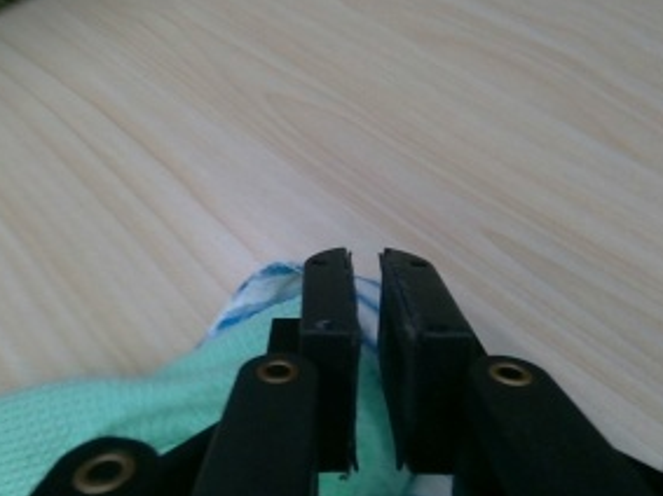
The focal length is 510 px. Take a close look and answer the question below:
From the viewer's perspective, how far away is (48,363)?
0.146 meters

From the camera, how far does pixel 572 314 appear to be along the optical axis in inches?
6.03

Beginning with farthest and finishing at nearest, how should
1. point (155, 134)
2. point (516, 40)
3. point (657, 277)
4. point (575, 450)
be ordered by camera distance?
point (516, 40)
point (155, 134)
point (657, 277)
point (575, 450)

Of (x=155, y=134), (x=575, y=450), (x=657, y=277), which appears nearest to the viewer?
(x=575, y=450)

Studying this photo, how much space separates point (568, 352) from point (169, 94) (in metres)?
0.170

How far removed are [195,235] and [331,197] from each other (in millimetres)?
48

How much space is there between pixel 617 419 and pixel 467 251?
0.062 m

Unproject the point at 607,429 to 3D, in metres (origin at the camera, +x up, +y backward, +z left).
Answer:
(-0.048, -0.137, -0.073)

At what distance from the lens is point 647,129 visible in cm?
19.0

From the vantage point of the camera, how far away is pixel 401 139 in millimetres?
188

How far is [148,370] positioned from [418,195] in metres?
0.103

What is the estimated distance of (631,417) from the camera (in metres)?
0.138

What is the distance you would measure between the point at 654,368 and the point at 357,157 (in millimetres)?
112

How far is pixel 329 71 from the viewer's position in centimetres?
20.7

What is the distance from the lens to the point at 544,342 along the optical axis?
149 millimetres

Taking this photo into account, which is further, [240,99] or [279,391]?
[240,99]

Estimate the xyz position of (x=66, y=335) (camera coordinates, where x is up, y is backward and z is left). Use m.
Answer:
(-0.027, -0.150, 0.080)

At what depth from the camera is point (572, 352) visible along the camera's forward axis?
0.148m

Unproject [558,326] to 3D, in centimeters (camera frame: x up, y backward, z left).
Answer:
(-2.3, -15.2, -6.7)

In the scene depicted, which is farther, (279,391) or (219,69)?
(219,69)

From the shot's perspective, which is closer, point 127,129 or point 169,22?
point 127,129

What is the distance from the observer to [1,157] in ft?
0.612

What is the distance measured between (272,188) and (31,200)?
0.086m
